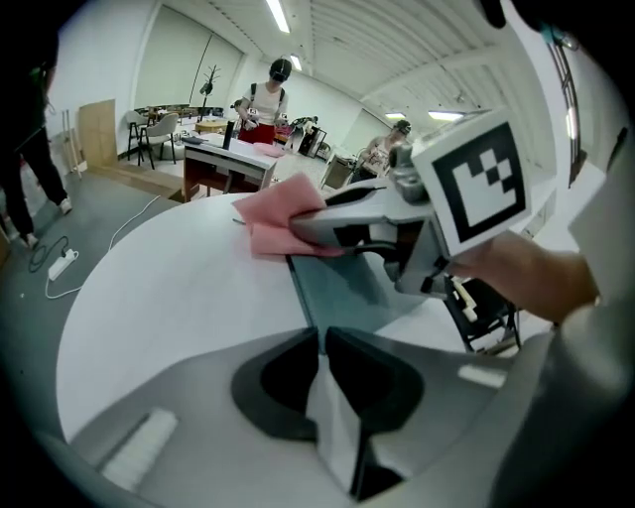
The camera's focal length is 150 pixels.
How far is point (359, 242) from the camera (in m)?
0.12
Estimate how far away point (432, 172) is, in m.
0.06
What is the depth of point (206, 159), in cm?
71.5
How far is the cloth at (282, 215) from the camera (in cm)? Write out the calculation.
Actual size: about 7.4 cm
Opposite edges: (270, 186), (298, 254)
Size in the image = sqrt((298 - 270)^2 + (254 - 186)^2) = 74 px
Depth = focal length * actual size / size in the image = 150 * 7.4 / 74 = 15.0 cm
